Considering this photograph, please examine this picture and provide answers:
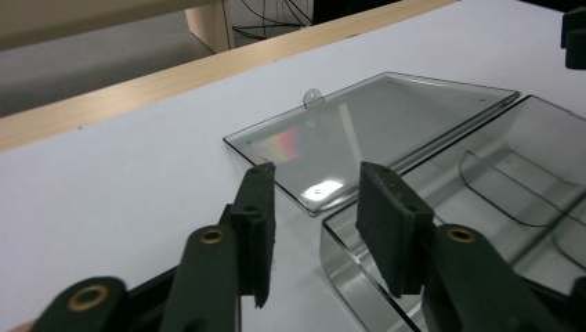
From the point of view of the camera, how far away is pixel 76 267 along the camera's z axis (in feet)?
0.549

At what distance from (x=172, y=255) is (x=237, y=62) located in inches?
10.79

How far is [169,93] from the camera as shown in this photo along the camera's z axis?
33.0 cm

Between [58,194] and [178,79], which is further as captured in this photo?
[178,79]

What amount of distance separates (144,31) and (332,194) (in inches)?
92.18

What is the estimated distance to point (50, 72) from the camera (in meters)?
1.671

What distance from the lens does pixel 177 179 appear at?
0.700ft

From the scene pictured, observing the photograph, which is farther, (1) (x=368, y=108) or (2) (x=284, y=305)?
(1) (x=368, y=108)

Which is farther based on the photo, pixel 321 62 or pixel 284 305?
pixel 321 62

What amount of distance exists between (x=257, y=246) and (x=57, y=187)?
0.672ft

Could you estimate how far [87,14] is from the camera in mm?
1230

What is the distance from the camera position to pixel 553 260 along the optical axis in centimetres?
16.5

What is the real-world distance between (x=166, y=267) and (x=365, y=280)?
11.1cm

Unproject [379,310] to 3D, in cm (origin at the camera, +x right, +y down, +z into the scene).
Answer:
(3.6, 5.9, 12.1)

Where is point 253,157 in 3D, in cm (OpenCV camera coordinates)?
(-2.9, -0.6, 22.9)

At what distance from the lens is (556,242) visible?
6.76 inches

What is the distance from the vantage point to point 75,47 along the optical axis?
1.890 metres

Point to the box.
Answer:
(360, 242)
